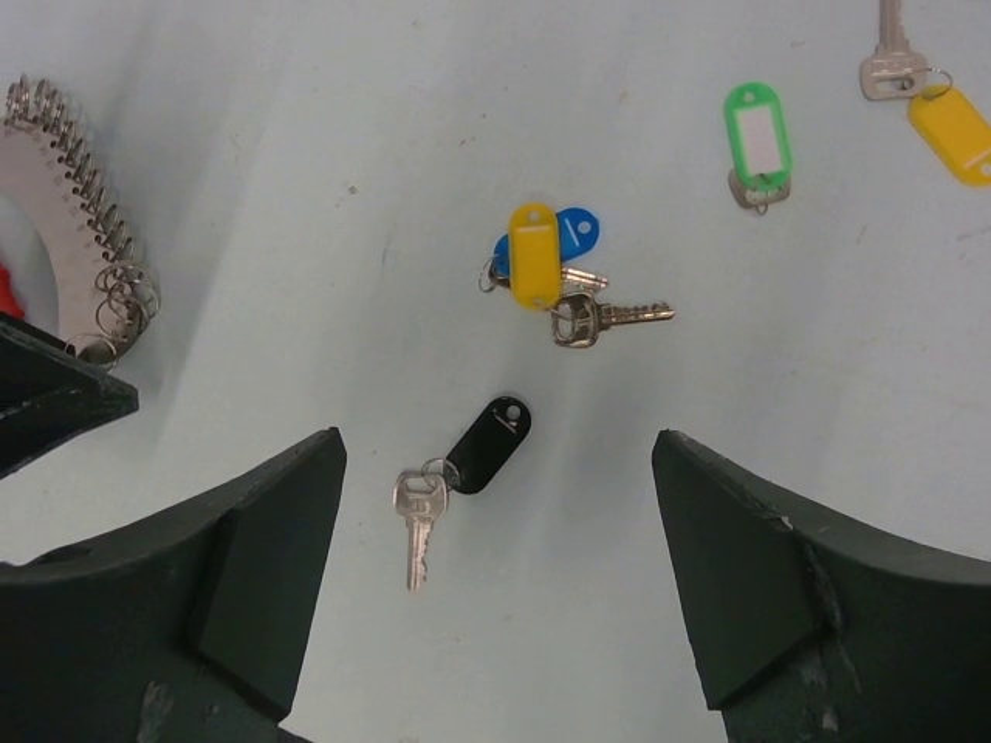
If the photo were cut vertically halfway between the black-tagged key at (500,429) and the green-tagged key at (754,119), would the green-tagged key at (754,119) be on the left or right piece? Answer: right
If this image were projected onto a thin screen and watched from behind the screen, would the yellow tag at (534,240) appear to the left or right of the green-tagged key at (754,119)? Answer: right
